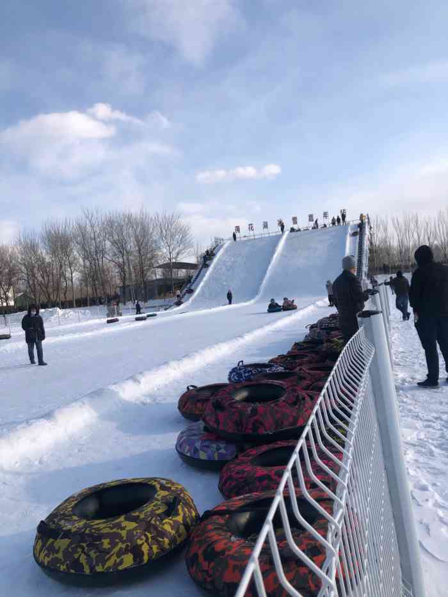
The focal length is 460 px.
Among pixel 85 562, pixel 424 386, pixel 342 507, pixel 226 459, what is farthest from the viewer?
pixel 424 386

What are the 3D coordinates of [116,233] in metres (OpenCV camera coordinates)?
(-14.87, -9.00, 64.06)

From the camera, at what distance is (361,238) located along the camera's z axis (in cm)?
4712

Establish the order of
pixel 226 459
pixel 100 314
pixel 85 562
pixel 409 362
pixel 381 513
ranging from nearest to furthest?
pixel 381 513 < pixel 85 562 < pixel 226 459 < pixel 409 362 < pixel 100 314

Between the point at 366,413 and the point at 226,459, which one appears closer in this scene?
the point at 366,413

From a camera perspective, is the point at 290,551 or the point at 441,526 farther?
the point at 441,526

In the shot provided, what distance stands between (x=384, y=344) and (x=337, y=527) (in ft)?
7.23

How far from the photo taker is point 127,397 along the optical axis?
7.68 meters

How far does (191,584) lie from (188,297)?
138ft

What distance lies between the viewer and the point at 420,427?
210 inches

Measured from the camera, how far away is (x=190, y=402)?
621 cm

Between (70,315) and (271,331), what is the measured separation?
78.2ft

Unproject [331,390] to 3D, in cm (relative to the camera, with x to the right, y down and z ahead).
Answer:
(54, 46, 234)

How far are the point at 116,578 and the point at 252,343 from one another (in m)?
11.5

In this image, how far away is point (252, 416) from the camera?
4.57 metres

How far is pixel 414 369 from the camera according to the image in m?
8.30

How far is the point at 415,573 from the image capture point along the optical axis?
245 centimetres

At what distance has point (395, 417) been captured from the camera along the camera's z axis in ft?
8.64

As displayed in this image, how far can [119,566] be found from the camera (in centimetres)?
284

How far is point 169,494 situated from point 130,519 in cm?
43

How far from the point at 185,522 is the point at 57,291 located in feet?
198

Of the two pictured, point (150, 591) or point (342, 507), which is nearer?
point (342, 507)

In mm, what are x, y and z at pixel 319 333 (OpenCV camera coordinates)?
(2339, 851, 11438)
